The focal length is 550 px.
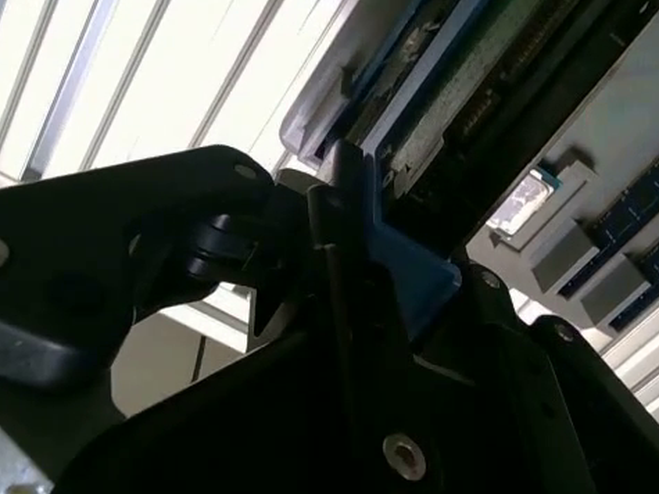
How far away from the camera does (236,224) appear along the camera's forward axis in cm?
10.8

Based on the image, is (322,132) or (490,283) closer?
(490,283)

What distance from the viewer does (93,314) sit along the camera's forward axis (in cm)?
7.3

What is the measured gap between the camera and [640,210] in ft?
0.81

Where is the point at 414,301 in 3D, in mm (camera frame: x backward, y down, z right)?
(-121, 12, 19)

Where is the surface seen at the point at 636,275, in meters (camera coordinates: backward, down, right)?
(-0.263, 0.014, 0.152)

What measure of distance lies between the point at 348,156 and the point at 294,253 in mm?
38

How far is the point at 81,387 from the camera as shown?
0.232 ft

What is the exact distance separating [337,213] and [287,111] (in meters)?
0.15

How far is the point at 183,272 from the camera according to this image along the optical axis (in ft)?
0.36

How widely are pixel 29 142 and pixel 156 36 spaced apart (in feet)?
0.28

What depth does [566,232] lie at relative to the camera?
0.869ft

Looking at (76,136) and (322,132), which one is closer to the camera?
(322,132)

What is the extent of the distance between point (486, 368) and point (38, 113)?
0.818ft

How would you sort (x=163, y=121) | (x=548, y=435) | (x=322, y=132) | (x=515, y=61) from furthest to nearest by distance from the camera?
1. (x=163, y=121)
2. (x=322, y=132)
3. (x=515, y=61)
4. (x=548, y=435)

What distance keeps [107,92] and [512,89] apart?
0.20 m

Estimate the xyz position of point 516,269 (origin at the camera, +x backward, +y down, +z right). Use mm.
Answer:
(-277, 12, 96)

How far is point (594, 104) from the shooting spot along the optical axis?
9.20 inches

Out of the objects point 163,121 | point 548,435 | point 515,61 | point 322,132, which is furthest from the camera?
point 163,121

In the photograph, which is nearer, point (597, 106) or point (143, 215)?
point (143, 215)

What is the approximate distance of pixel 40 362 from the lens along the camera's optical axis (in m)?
0.07

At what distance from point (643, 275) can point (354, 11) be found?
187 millimetres

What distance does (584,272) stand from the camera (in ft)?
0.85
